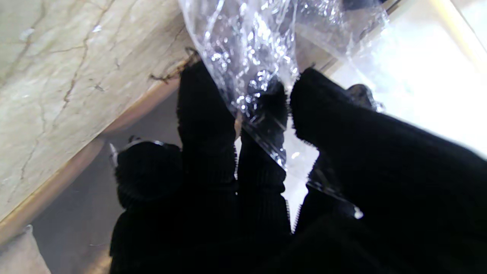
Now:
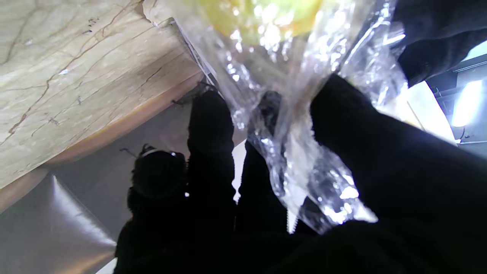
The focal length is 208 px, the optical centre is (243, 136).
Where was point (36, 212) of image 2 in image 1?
[102, 176]
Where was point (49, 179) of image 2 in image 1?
[107, 147]
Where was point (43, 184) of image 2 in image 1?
[103, 153]
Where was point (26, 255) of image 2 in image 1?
[101, 211]
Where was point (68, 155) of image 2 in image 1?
[118, 124]
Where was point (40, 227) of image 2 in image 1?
[108, 188]
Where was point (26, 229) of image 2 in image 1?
[98, 191]
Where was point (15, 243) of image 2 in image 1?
[92, 202]
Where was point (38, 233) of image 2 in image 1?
[108, 193]
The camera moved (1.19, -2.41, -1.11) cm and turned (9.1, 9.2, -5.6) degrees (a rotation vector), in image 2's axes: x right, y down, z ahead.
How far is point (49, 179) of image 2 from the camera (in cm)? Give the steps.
Match in image 1: (107, 147)
Lens distortion: small
Corrected for the turn = (107, 147) rotated by (-9.1, -9.2, 5.6) degrees = (48, 167)
Parallax in y = 167 - 179 = -12 px
Pixels from centre = 167 - 136 = 31 px
Depth = (focal length * move down - pixels from centre * move ahead) / parallax = (208 * (-2.41) - 31 * (-1.11)) / (-12) = (-501.28 - (-34.41)) / (-12) = -466.87 / (-12) = 38.9 cm
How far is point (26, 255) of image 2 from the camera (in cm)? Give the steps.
Match in image 1: (101, 211)
Lens distortion: too large to triangulate
Estimated depth ~ 34.1 cm
